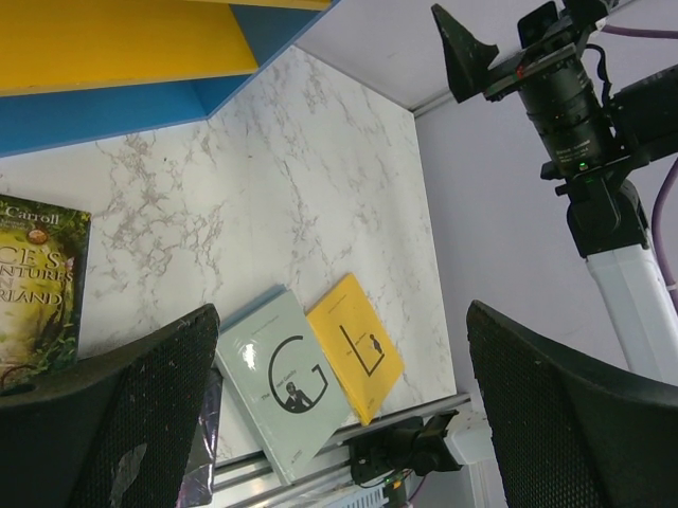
hey, quick one: if someone slid the green-gold book at (43, 237) over to the yellow book at (366, 362), would it be getting closer to the camera or farther from it? Answer: farther
Moving the yellow book at (366, 362) toward the green-gold book at (43, 237): is that a move to the left or to the right in this view? Answer: left
If the robot picked up the green-gold book at (43, 237), which horizontal direction would it need to carry it to reach the pale blue book at (271, 362)? Answer: right
To drag the pale blue book at (271, 362) across to the green-gold book at (43, 237), does it go up or down in the image? Answer: up
Which way does the yellow book at (366, 362) have to go in the picture to reach the green-gold book at (43, 237)? Up or down? Answer: up
